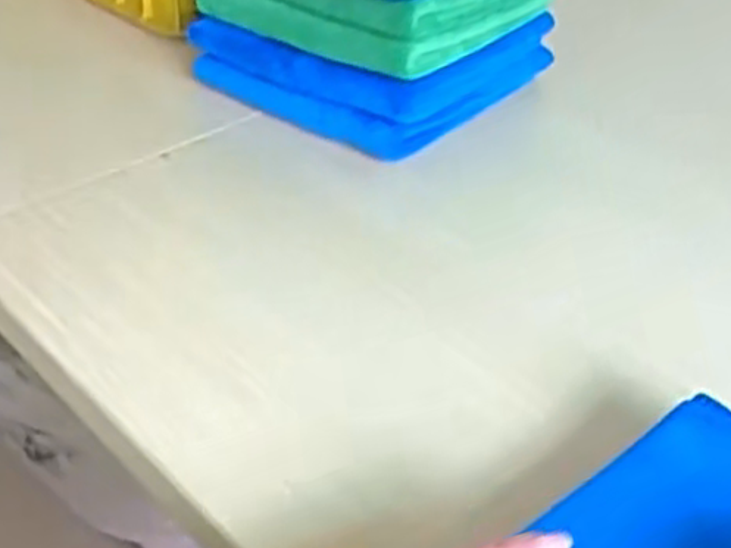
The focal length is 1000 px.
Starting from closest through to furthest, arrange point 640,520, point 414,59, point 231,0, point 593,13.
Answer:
point 640,520, point 414,59, point 231,0, point 593,13

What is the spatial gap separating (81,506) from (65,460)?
0.075 m

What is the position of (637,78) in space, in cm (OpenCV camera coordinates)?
(32.8, -23.6, 120.3)

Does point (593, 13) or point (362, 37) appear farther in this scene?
point (593, 13)

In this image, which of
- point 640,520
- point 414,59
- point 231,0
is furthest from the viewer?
point 231,0

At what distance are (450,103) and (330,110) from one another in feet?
0.243

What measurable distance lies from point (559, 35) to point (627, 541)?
880mm

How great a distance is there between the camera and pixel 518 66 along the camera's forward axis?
66.8 cm

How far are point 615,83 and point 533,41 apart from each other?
55.7 cm

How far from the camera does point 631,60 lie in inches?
47.14

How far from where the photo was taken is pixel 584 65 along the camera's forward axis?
1187mm

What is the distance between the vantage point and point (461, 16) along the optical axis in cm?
57.7

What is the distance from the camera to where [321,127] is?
0.623m

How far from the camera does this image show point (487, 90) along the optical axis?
0.641 meters

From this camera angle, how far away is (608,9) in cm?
117.0

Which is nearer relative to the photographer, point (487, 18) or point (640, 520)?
point (640, 520)

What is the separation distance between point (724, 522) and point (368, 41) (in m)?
0.324

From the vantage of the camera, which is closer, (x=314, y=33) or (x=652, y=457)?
(x=652, y=457)

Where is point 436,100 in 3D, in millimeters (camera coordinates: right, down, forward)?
(42, -103, 592)

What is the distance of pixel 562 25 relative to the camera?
3.733ft

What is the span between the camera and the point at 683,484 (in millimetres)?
372

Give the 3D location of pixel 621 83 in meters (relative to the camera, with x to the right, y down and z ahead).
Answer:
(0.308, -0.230, 1.200)

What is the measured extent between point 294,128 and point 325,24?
75 mm
